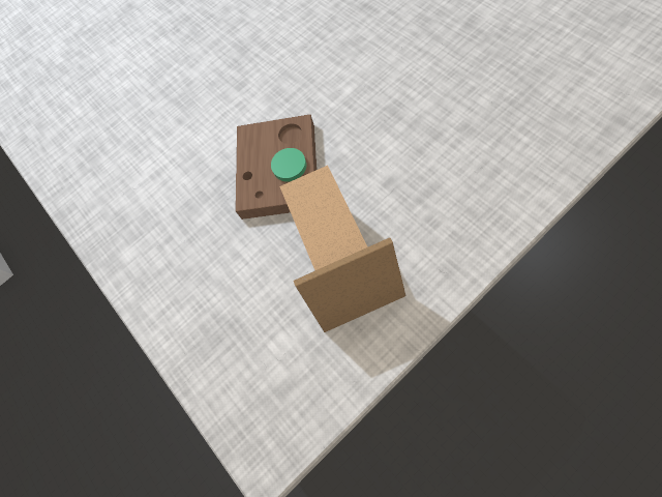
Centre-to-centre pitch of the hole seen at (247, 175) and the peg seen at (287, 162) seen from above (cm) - 4.6cm
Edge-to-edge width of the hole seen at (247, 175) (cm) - 1.1cm
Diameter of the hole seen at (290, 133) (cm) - 2.6cm
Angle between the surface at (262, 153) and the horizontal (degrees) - 0 degrees
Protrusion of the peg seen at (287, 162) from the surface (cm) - 0.7cm
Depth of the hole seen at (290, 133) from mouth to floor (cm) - 0.6cm
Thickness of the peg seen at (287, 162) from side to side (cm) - 3.6cm
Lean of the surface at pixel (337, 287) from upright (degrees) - 14 degrees
